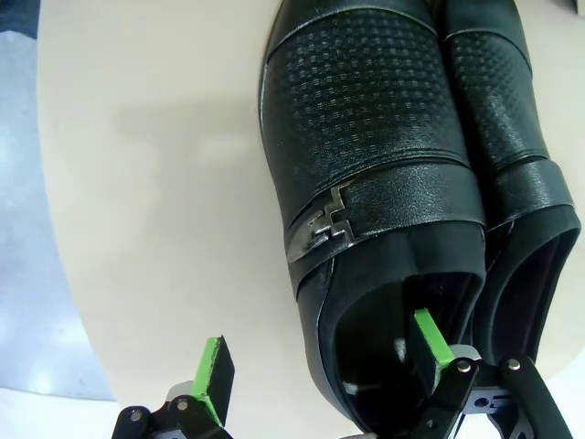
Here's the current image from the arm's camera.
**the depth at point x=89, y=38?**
0.141 m

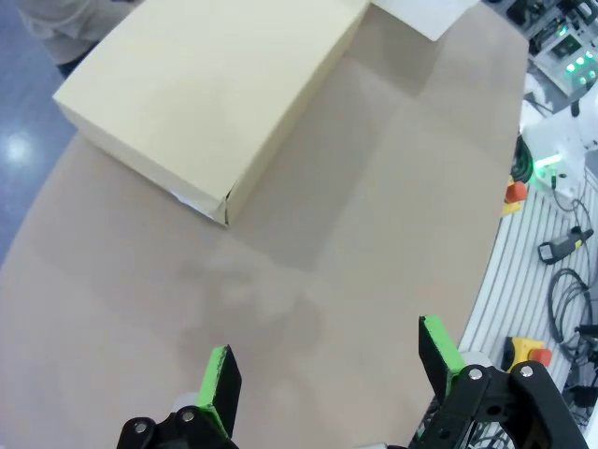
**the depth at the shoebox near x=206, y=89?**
0.292 m

